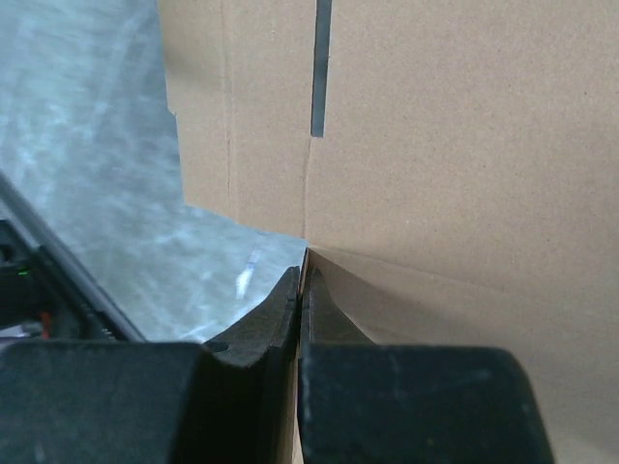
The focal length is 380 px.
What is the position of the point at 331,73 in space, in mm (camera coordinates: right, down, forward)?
(5, -49, 120)

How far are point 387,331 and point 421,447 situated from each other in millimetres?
117

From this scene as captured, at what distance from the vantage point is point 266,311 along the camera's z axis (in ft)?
0.322

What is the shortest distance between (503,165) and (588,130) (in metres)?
0.021

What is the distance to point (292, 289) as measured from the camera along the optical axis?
0.116 m

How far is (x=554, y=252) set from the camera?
108 millimetres

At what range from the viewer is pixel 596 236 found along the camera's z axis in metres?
0.102

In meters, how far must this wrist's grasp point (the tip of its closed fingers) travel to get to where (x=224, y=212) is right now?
0.043

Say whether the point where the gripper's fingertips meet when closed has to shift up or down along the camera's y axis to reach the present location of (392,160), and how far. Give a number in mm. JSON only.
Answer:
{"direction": "up", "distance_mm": 40}

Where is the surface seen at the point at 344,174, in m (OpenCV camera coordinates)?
(0.009, -0.019, 0.129)

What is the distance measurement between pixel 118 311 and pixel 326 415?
1.167 feet

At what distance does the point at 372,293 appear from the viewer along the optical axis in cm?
14.0

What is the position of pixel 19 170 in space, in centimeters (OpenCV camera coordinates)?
(-31.8, -6.3, 40.3)

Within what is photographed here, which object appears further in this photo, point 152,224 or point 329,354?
point 152,224

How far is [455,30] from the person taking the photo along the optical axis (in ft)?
0.332

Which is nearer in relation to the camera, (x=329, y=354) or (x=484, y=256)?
(x=329, y=354)

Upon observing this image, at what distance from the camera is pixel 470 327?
12.7 centimetres

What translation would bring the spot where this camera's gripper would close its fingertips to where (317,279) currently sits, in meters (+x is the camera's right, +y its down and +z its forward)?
(0.006, -0.002, -0.022)

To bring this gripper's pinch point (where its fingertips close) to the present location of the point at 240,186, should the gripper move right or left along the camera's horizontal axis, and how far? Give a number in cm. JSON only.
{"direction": "left", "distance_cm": 2.5}

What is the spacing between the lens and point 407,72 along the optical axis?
0.110 meters

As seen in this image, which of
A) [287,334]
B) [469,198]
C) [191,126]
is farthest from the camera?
[191,126]

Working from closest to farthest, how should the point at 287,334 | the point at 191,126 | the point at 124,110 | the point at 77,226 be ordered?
1. the point at 287,334
2. the point at 191,126
3. the point at 124,110
4. the point at 77,226

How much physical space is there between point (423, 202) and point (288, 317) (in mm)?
57

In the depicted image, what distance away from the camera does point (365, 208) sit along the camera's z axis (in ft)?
0.426

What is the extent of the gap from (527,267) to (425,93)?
0.060m

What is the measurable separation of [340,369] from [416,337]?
0.114 m
